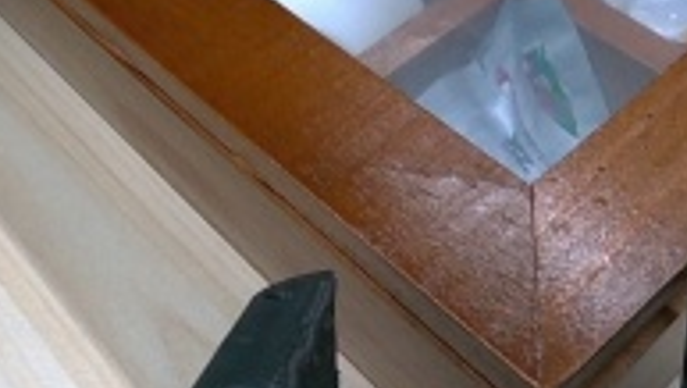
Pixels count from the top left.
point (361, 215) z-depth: 105mm
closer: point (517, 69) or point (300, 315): point (300, 315)
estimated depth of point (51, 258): 186mm
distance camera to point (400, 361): 113mm
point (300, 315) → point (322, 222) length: 17mm
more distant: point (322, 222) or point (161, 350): point (161, 350)
